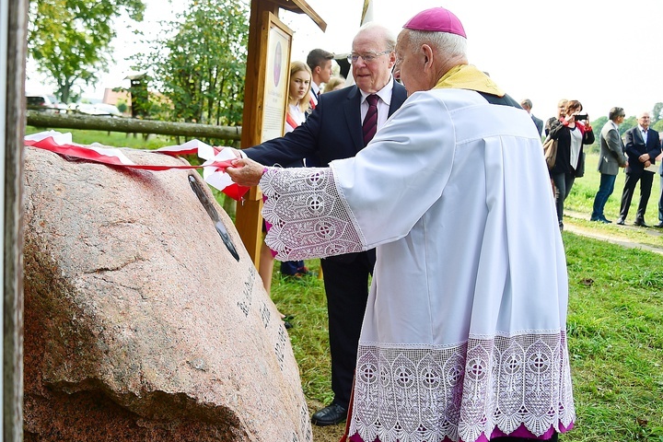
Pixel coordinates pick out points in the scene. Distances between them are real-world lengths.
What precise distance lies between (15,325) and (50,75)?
36.1 ft

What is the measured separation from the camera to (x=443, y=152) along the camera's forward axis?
6.15ft

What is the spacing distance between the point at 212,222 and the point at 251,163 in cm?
50

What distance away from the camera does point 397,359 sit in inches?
76.1

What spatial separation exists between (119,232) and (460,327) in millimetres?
1067

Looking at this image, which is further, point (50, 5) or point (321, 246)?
point (50, 5)

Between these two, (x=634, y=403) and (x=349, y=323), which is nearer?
(x=349, y=323)

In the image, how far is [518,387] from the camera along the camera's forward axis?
76.3 inches

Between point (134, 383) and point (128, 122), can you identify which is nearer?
point (134, 383)

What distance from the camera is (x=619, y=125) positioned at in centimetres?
1157

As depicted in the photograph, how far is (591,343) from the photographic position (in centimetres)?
479

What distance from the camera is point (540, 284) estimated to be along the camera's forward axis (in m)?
1.94

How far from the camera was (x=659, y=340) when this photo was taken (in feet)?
16.6

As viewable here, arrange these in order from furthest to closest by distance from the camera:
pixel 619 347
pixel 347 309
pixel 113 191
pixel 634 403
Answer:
pixel 619 347, pixel 634 403, pixel 347 309, pixel 113 191

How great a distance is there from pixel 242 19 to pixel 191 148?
545 cm

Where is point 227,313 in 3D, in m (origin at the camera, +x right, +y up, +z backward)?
(-0.34, -0.30, -2.01)

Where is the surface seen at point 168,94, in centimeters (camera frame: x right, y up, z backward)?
(-198, 154, -738)

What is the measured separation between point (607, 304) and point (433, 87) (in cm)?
468

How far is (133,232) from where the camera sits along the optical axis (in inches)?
69.8

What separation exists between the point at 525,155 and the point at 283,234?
83 cm

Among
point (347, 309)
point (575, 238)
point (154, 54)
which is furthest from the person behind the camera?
point (575, 238)

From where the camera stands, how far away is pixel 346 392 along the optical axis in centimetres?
331

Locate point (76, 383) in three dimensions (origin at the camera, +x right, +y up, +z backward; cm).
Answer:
(-66, -42, -159)
